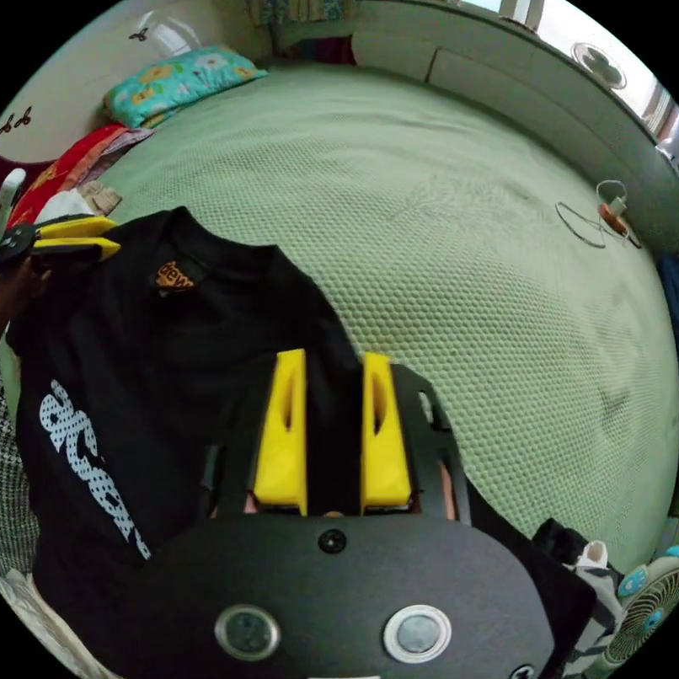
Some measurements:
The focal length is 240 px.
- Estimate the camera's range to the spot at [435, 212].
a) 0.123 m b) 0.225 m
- b
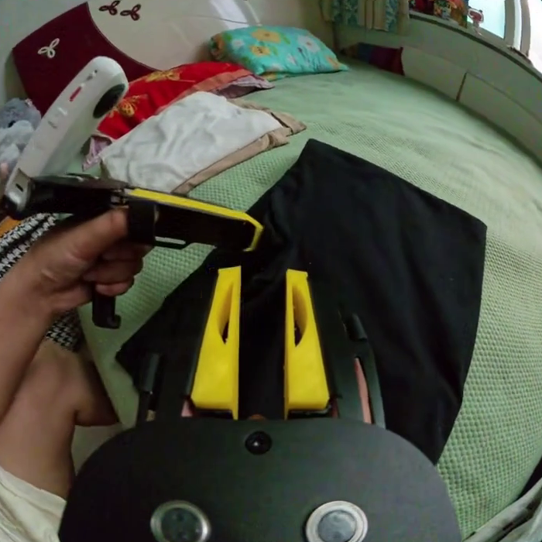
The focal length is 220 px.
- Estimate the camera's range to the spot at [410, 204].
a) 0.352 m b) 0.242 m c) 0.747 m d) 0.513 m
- b
